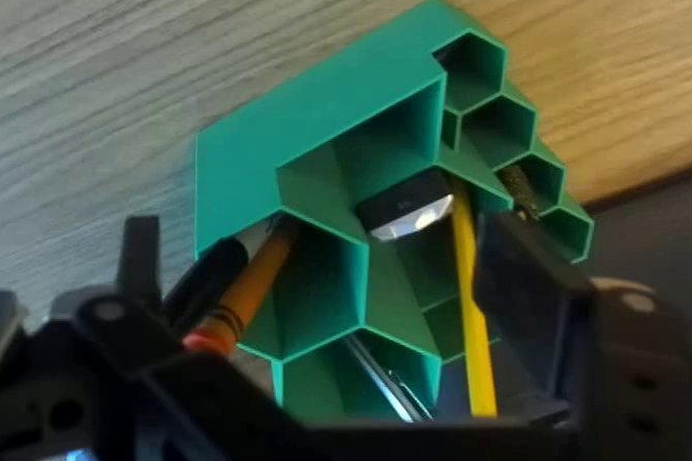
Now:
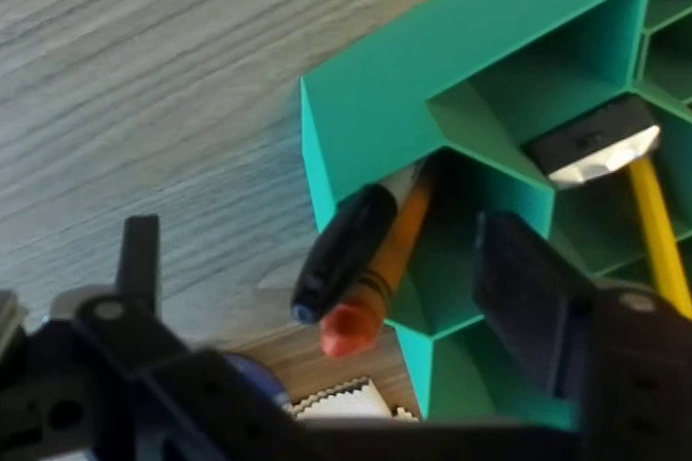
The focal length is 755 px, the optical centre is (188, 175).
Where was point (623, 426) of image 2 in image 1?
on the gripper
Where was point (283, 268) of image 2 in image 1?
hidden
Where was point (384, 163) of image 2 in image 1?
[239, 219]
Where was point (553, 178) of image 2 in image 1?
[374, 234]
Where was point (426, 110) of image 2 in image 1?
[275, 177]
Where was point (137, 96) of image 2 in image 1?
[56, 147]
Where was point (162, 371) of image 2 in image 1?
on the gripper
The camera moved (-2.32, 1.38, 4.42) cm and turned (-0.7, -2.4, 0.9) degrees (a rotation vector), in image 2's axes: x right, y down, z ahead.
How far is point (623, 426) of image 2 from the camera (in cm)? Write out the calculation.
Match in image 1: it moves with the camera, so can't triangulate
Depth by eye ~ 8.5 cm
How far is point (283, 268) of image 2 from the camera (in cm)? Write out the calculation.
Match in image 1: hidden, so can't triangulate
Depth by eye ~ 29.7 cm
